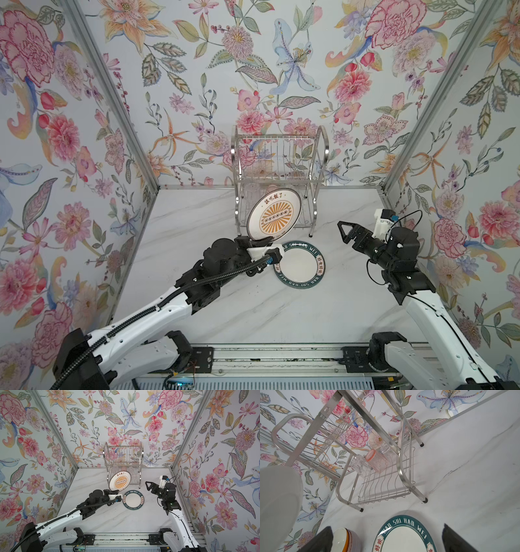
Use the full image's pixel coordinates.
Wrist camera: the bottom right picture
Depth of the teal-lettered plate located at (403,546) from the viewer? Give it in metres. 0.310 metres
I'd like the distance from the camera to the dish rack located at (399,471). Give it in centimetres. 27.5 centimetres
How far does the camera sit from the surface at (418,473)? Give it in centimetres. 41.7 centimetres
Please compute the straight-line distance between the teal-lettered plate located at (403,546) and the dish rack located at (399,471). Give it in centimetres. 19.7 centimetres
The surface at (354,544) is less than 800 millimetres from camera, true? yep
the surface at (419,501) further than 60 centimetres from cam nope
